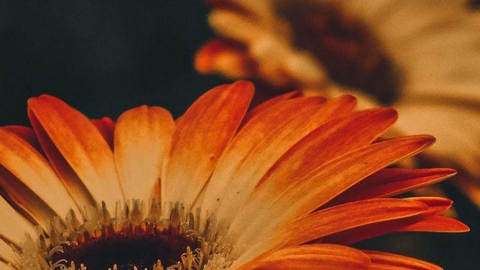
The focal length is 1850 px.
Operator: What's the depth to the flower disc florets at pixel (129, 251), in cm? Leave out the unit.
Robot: 29.6
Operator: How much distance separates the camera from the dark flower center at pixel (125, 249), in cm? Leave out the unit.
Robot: 29.6
